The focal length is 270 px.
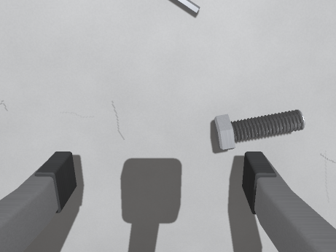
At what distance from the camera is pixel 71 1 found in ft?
0.371

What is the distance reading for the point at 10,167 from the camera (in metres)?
0.142

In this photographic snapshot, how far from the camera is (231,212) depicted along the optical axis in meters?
0.150

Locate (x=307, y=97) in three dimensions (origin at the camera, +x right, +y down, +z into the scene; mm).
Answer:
(68, -14, 127)

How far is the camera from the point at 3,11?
0.115 m

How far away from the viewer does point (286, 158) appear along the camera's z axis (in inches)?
5.44

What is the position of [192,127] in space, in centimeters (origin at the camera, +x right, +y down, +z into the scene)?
(1.2, 0.0, 13.3)

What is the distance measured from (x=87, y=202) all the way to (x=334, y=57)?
0.473 feet

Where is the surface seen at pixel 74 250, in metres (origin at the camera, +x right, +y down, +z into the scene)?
(-0.054, 0.071, 0.160)

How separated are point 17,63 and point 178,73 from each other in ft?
0.244

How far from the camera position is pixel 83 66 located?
0.123m

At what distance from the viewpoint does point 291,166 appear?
0.458ft

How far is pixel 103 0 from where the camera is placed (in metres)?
0.113

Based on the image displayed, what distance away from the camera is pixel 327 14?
0.113m
